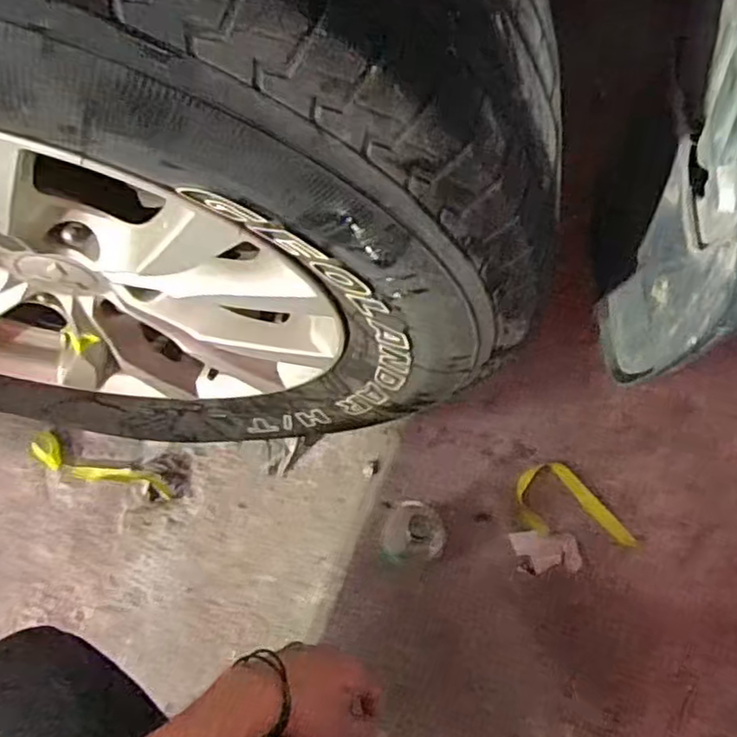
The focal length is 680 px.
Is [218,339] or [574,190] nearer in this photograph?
[218,339]

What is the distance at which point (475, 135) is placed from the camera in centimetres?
32.3

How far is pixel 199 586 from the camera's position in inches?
31.98

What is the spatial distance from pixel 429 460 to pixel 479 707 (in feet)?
0.967

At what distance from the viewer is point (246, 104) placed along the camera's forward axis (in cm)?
27.5

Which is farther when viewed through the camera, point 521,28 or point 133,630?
point 133,630

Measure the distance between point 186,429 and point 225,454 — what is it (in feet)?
0.311

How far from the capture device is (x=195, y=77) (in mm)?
263

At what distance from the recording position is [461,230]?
360 mm

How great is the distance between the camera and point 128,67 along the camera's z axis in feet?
0.841

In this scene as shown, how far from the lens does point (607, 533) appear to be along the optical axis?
2.778 ft

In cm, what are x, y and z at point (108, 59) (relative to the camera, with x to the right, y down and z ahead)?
(-9.5, -11.3, 25.2)

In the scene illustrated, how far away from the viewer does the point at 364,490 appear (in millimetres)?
859

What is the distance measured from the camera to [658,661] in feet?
2.663

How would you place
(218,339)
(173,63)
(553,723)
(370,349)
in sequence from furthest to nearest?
(553,723) > (218,339) > (370,349) > (173,63)

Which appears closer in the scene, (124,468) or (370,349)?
(370,349)

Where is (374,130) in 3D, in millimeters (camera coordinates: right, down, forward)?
(3, -103, 296)

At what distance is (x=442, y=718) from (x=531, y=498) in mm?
277

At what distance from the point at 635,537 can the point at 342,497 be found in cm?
37.5

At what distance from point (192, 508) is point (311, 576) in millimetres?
173

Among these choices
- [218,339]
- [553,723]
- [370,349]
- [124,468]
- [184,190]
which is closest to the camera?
[184,190]

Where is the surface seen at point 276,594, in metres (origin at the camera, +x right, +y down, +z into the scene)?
(-0.111, 0.273, 0.813)

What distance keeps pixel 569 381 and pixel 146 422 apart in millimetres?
535
